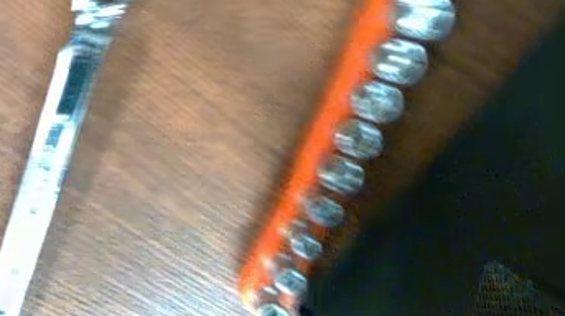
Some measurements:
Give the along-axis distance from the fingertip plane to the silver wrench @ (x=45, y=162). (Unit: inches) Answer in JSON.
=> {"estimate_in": 2.5}
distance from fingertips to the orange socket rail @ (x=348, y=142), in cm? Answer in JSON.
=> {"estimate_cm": 8.6}
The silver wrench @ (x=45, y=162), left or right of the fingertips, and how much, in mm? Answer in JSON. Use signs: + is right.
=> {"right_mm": -53}
